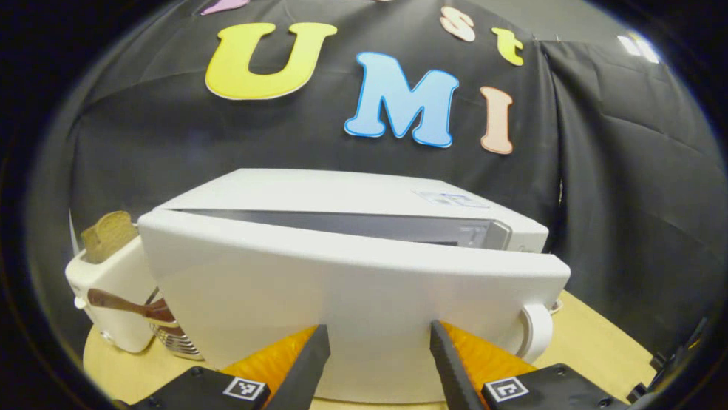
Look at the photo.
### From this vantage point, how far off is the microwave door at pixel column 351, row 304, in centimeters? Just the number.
13.0

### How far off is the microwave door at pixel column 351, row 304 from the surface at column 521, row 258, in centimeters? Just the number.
12.2

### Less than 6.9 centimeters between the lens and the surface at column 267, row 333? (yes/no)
no

